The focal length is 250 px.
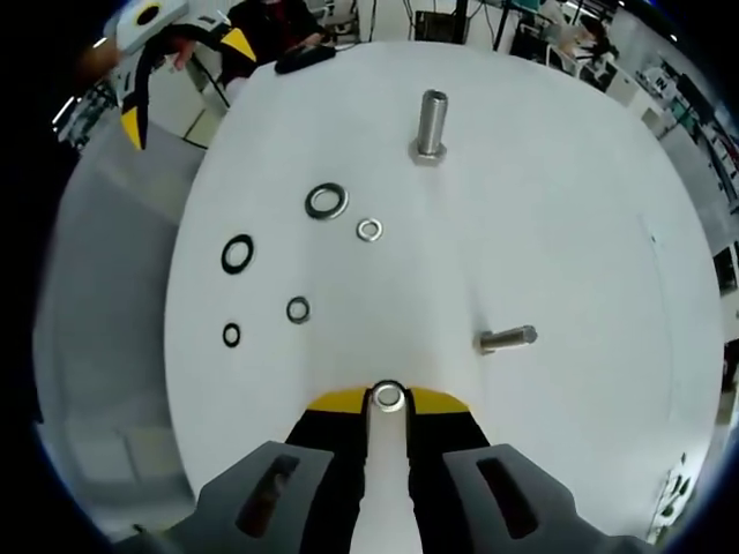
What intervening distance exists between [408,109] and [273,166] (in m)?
0.158

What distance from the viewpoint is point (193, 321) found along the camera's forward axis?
0.162 meters

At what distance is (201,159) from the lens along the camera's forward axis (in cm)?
23.1

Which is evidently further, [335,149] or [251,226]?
[335,149]

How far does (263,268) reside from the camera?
0.172 meters

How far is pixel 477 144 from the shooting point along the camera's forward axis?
20.2cm

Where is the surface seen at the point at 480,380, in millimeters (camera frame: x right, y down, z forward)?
(67, 64, 142)

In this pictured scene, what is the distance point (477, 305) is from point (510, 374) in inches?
2.15

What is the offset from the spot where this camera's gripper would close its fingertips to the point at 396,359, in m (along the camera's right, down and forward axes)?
(0.008, -0.013, 0.024)

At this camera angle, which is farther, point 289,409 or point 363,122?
point 363,122

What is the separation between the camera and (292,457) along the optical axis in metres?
0.051

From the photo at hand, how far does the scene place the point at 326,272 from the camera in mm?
168

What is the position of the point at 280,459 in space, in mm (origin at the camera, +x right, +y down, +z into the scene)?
(-27, 48, 50)

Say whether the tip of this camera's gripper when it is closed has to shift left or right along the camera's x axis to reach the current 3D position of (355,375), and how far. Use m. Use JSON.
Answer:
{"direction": "left", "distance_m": 0.019}

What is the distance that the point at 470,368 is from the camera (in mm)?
145

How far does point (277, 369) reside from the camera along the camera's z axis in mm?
150

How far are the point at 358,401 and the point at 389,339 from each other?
6.8 cm

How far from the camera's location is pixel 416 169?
0.630 ft

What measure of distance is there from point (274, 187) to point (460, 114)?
0.213 meters

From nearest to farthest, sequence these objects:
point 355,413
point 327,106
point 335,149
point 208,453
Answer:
point 355,413 → point 208,453 → point 335,149 → point 327,106

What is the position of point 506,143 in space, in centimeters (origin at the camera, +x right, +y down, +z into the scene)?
(13.5, -14.6, 20.3)

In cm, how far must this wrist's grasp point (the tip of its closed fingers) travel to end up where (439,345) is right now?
4.8

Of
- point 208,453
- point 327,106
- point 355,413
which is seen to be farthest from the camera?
point 327,106

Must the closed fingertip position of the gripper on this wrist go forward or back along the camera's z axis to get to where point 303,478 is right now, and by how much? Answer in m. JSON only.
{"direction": "back", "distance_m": 0.083}

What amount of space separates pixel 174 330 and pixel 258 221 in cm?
12.6

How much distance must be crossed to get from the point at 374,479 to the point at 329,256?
0.526 ft

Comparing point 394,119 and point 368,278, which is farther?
point 394,119
